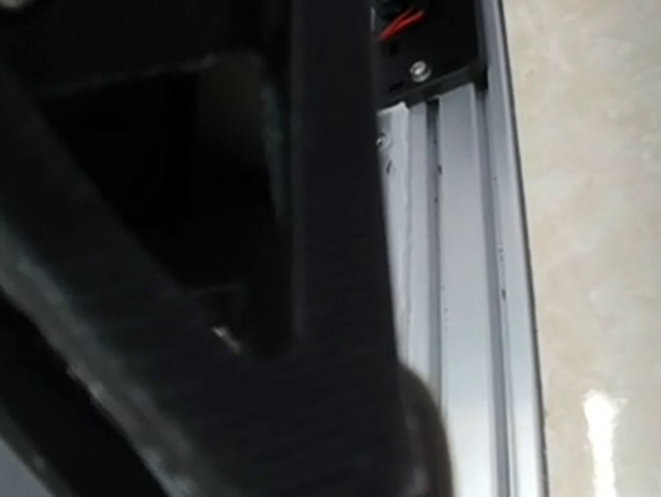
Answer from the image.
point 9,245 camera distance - 77 millimetres
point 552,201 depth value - 398 millimetres
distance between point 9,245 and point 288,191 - 29 millimetres
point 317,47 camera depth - 95 millimetres
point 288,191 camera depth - 90 millimetres
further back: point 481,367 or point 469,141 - point 469,141
